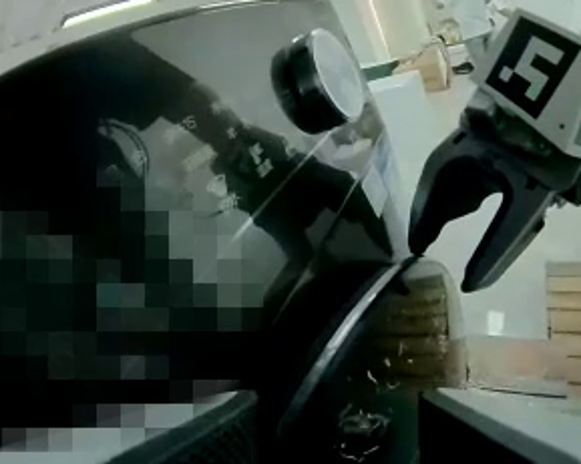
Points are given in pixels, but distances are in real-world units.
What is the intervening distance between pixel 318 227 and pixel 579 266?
1.353 meters

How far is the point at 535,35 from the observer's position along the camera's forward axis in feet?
0.423

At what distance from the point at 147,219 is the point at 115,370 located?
0.049 meters

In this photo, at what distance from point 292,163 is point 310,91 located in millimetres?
47

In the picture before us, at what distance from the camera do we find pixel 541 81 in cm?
13.2

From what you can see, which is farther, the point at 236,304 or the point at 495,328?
the point at 495,328

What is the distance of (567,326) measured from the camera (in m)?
0.722

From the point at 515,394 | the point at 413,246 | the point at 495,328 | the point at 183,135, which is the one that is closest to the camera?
the point at 183,135

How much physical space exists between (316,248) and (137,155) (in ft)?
0.341

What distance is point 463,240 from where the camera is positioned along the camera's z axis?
1.464 m

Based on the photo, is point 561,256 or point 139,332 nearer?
point 139,332

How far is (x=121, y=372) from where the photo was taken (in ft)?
0.284

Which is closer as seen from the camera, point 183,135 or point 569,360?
point 183,135

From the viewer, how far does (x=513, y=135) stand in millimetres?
169

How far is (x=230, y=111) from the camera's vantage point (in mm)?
133

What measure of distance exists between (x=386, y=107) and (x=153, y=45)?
10.114ft

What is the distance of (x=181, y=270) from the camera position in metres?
0.108

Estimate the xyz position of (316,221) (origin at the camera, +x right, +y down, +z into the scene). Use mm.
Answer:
(15, -6, 175)

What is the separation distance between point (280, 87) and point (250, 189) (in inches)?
2.67

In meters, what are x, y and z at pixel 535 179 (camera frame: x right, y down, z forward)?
(0.163, -0.038, 0.163)

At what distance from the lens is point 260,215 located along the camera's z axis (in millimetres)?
142

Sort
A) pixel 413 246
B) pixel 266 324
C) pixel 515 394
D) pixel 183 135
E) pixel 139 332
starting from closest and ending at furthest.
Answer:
1. pixel 139 332
2. pixel 183 135
3. pixel 266 324
4. pixel 413 246
5. pixel 515 394

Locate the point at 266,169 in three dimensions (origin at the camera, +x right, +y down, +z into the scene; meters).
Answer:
(-0.012, -0.030, 0.148)
